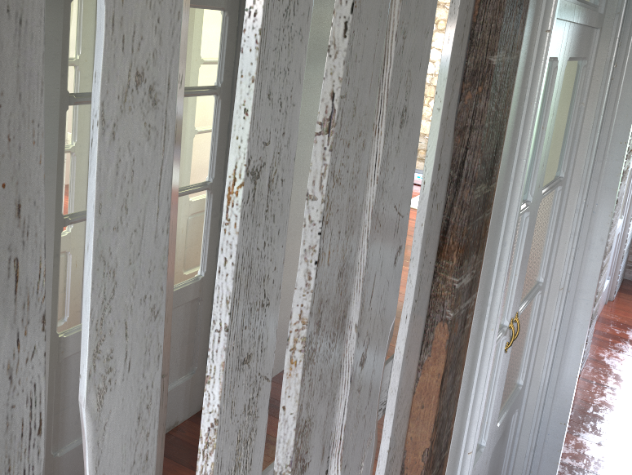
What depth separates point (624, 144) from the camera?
272 cm

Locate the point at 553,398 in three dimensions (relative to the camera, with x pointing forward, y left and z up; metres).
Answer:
(3.09, -1.01, -0.68)

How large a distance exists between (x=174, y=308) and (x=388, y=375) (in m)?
2.07

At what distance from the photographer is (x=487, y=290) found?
5.64 ft

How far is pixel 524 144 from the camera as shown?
1646 mm

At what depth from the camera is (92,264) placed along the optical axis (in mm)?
608

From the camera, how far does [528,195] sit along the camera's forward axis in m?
2.18

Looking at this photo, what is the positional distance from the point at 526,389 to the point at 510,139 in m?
1.66

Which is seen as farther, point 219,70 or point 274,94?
point 219,70

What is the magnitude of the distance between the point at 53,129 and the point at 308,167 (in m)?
1.73

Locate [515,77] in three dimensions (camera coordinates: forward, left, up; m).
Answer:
(1.48, -0.42, 0.34)

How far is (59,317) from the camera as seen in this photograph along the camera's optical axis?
3.93 meters

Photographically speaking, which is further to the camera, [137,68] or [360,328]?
[360,328]

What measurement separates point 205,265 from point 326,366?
2.42 meters

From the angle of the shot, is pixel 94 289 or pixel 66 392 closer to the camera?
pixel 94 289

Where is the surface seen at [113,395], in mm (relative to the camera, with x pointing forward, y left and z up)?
(678, 182, -141)

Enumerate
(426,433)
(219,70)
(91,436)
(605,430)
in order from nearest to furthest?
(91,436)
(426,433)
(219,70)
(605,430)

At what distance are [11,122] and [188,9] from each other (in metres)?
0.22

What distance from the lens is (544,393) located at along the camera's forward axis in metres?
2.99

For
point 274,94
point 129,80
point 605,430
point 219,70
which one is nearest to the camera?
point 129,80

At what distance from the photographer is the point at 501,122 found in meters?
1.47

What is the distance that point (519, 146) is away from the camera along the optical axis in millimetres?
1634

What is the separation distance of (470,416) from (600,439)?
7.85 feet
